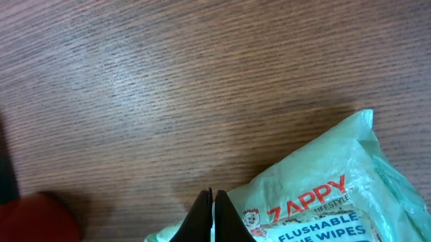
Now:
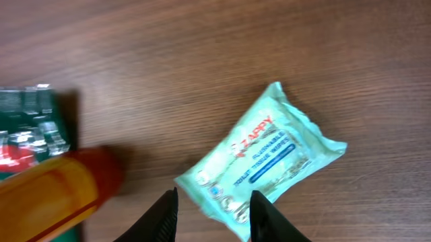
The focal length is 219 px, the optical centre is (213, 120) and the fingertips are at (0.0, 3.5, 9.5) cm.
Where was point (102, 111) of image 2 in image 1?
[38, 143]
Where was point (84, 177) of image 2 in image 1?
out of view
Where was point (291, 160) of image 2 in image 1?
out of view
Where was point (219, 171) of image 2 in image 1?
out of view
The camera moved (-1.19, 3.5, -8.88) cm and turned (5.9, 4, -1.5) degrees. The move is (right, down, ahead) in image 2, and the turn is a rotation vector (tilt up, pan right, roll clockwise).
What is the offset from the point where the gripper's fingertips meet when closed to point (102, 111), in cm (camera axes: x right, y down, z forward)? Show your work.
In image 1: (38, 143)
Lens distortion: small
Corrected for the turn = (38, 143) rotated by (-5.9, -4, 1.5) degrees = (7, 163)
Shift in x = 7 - 102 = -95 px
Pixels from centre = 7 - 213 = -206 px
Depth = (focal length · move right - pixels from centre · move ahead) / shift = (219 · (-1.19) - (-206) · (-8.88)) / (-95) = (-260.61 - 1829.28) / (-95) = -2089.89 / (-95) = 22.0 cm
Right of the camera ≈ -11.3 cm
Down from the camera ≈ -0.8 cm
From the fingertips = (right, down, depth) - fingertips = (-11.3, -0.8, 22.0) - (0.0, 3.5, 9.5) = (-11.3, -4.3, 12.5) cm
Between the fingers? no
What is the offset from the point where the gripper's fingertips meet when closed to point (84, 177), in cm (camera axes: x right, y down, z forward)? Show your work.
In image 1: out of view, so can't triangulate
Depth ≈ 17.7 cm
Right of the camera = (x - centre x) · depth / focal length = (84 - 213) · 17.7 / 219 = -10.4 cm
Down from the camera = (y - centre y) · depth / focal length = (177 - 120) · 17.7 / 219 = 4.6 cm
From the fingertips = (right, down, depth) - fingertips = (-10.4, 4.6, 17.7) - (0.0, 3.5, 9.5) = (-10.4, 1.1, 8.2) cm
Between the fingers? no
